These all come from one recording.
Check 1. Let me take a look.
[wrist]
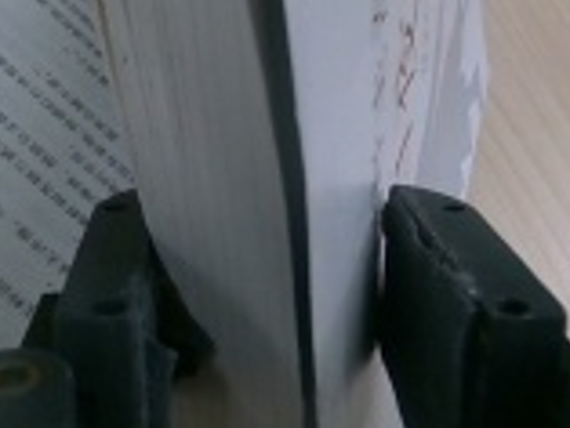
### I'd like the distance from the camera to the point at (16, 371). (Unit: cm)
6.8cm

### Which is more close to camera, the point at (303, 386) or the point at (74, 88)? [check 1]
the point at (303, 386)

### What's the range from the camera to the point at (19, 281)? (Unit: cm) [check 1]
14.6cm

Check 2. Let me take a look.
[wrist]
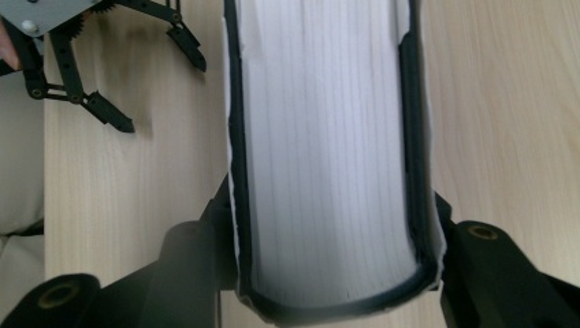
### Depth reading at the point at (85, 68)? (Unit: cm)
27.1cm

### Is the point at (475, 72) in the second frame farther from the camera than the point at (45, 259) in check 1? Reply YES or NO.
YES

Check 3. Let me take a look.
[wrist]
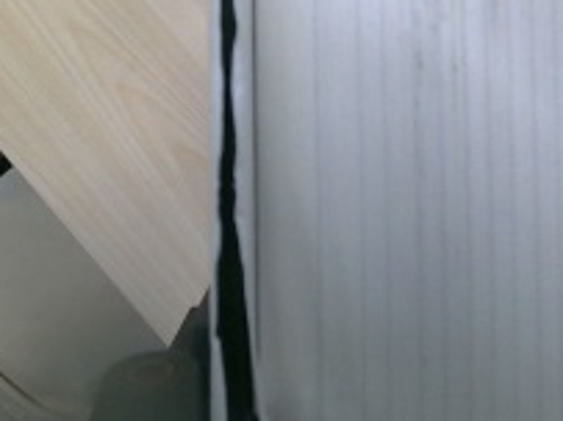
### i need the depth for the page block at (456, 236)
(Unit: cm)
6.1cm

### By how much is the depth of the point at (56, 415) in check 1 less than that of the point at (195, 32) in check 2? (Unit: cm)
21.6cm

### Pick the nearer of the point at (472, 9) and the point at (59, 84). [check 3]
the point at (472, 9)

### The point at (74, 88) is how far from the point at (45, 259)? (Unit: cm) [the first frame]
4.2cm

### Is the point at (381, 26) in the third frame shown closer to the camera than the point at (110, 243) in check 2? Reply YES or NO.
YES

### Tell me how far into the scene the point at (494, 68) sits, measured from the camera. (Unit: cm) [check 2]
28.4cm

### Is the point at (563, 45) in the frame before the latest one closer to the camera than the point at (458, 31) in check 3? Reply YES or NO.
NO

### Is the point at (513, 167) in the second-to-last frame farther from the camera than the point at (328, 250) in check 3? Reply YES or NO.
YES

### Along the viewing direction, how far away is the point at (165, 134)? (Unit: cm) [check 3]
31.4cm

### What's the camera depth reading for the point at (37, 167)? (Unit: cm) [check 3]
32.8cm

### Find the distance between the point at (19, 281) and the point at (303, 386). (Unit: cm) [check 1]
8.2cm

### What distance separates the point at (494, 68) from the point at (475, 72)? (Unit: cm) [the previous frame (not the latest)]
2.0cm

